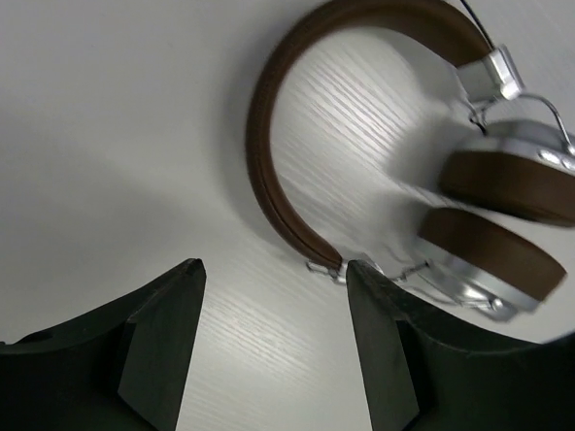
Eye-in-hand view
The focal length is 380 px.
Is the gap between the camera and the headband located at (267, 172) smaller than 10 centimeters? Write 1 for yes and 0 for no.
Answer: 0
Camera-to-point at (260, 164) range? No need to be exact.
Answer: about 19 centimeters
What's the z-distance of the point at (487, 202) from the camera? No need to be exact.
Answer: about 20 centimeters
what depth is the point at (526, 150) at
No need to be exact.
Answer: about 19 centimeters
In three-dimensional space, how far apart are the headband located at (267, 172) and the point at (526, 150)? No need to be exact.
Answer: about 13 centimeters
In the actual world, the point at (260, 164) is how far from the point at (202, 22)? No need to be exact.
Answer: about 8 centimeters
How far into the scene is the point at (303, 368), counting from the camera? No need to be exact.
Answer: about 26 centimeters
